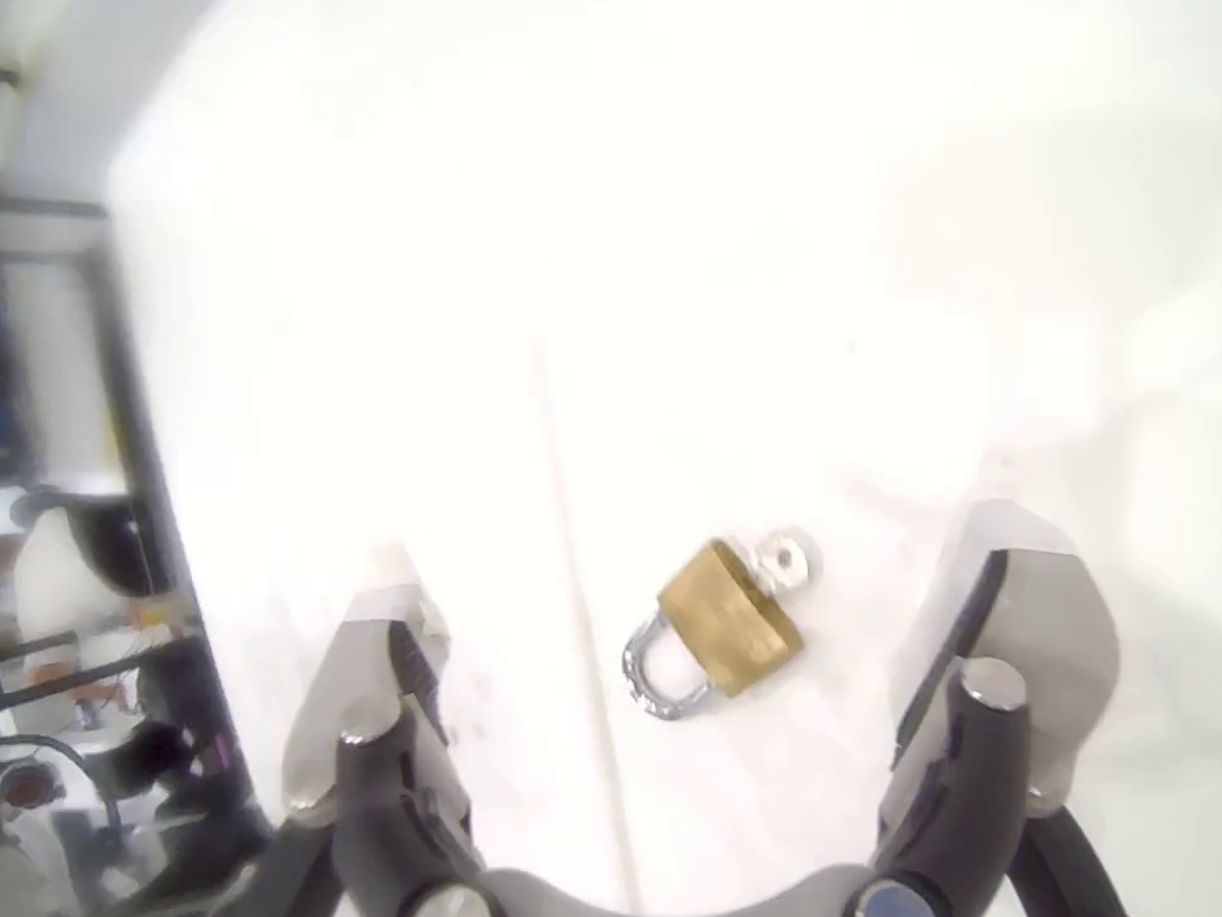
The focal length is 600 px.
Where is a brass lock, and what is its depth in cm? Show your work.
Pixel: (720, 607)
Endpoints: (678, 573), (761, 678)
Size in pixels = sqrt((761 - 678)**2 + (678 - 573)**2) = 134 px
Physical size ~ 4.3 cm
Depth = focal length * physical size / size in pixels = 600 * 4.3 / 134 = 19.3 cm
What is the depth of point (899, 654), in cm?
17.4
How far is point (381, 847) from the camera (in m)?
0.069
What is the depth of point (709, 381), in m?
0.189
